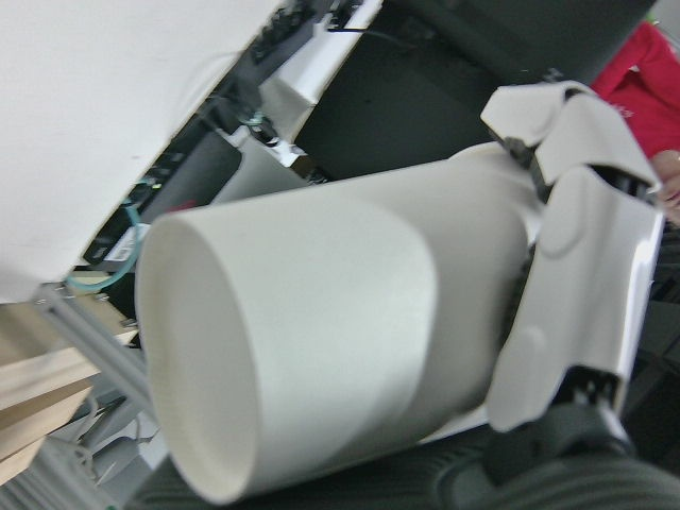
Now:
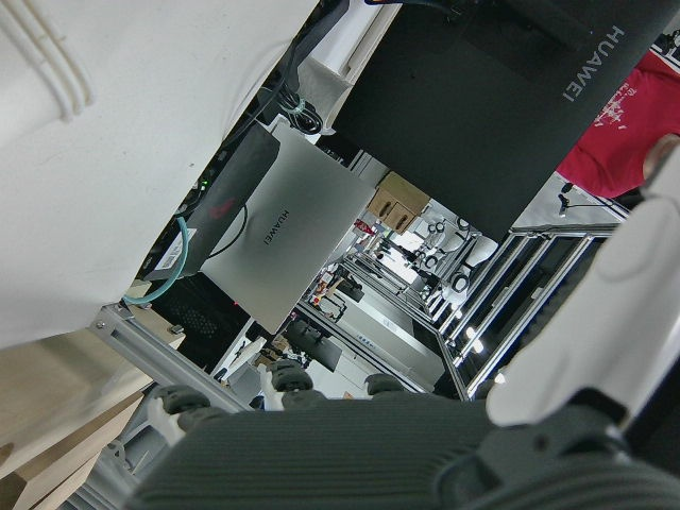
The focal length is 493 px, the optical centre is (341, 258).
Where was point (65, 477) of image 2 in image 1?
[1, 456]
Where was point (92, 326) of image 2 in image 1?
[32, 302]
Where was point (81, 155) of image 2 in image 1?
[12, 130]
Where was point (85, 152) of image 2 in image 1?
[17, 128]
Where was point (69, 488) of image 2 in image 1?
[9, 469]
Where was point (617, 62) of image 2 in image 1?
hidden
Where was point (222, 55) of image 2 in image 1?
[162, 58]
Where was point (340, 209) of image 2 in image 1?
hidden
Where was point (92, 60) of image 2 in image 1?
[22, 45]
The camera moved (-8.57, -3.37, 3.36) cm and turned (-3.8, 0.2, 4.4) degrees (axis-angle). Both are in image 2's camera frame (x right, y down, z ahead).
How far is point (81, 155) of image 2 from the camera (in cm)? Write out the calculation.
Match in image 1: (12, 130)
Lens distortion: small
Without the rotation = (12, 130) rotated by (3.8, -0.2, -4.4) degrees = (-7, 121)
Parallax in x = -7 - 81 = -88 px
Pixels from centre = -7 - 341 = -348 px
Depth = (focal length × move right - pixels from centre × move ahead) / parallax = (493 × (-8.57) - (-348) × 3.36) / (-88) = (-4225.01 - (-1169.28)) / (-88) = -3055.73 / (-88) = 34.7 cm
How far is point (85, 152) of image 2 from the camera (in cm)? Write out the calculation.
Match in image 1: (17, 128)
Lens distortion: small
Without the rotation = (17, 128) rotated by (3.8, -0.2, -4.4) degrees = (-2, 118)
Parallax in x = -2 - 85 = -87 px
Pixels from centre = -2 - 341 = -343 px
Depth = (focal length × move right - pixels from centre × move ahead) / parallax = (493 × (-8.57) - (-343) × 3.36) / (-87) = (-4225.01 - (-1152.48)) / (-87) = -3072.53 / (-87) = 35.3 cm
